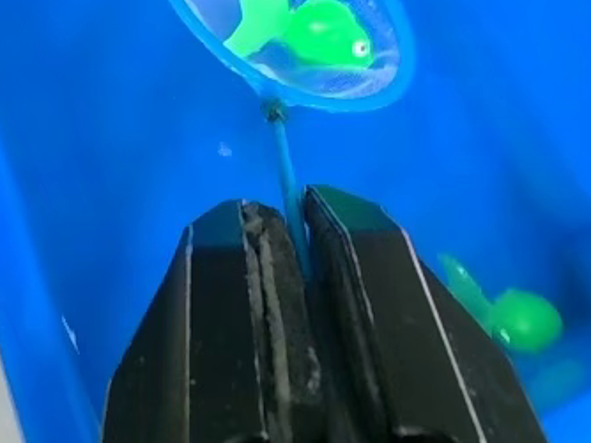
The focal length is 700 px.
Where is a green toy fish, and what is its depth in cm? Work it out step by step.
Pixel: (324, 34)
Endpoints: (241, 8), (368, 41)
Apparent size = √((368 - 241)² + (41 - 8)²) = 131 px
True size ≈ 3.4 cm
Depth = focal length × true size / apparent size = 700 × 3.4 / 131 = 18.2 cm
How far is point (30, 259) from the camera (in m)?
0.114
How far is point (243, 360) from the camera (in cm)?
6.0
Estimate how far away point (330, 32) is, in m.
0.179
